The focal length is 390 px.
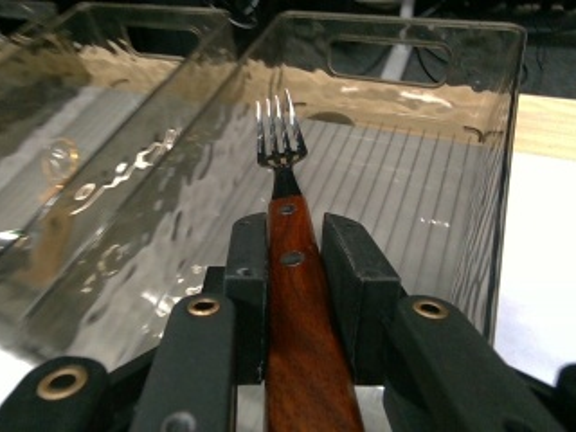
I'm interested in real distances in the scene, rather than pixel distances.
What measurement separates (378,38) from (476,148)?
99 millimetres

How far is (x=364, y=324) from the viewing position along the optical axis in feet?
0.245

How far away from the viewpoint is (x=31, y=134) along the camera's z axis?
0.325 meters

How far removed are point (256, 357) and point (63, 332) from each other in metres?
0.120

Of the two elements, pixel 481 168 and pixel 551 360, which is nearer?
pixel 551 360

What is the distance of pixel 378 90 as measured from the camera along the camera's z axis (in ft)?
0.961

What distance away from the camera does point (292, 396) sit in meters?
0.067

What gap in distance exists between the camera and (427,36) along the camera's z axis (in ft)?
0.836

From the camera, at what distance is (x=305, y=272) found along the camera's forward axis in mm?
92

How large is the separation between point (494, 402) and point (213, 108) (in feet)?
0.667

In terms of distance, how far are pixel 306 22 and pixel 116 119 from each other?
18.8 centimetres

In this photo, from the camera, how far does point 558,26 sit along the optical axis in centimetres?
148.6

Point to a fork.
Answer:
[279,146]

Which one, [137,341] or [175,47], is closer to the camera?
[137,341]

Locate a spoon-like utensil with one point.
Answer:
(0, 245)

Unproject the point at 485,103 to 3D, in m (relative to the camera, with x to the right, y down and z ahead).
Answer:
(0.130, -0.075, 0.271)

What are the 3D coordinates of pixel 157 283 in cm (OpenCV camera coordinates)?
(-7.3, 3.8, 21.4)

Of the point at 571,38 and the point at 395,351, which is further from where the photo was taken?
the point at 571,38

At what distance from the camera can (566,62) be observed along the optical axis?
4.683 feet
